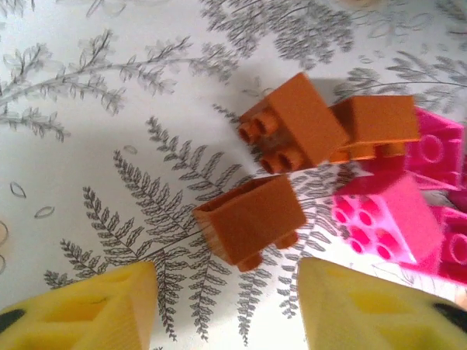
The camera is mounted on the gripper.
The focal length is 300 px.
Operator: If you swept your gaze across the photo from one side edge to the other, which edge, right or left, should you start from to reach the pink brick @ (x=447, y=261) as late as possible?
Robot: Left
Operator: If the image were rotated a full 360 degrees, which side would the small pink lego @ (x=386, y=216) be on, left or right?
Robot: Right
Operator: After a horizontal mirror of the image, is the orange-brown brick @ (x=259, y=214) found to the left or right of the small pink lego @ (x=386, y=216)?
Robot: Right
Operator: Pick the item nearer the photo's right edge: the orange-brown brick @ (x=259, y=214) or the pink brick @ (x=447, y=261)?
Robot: The pink brick
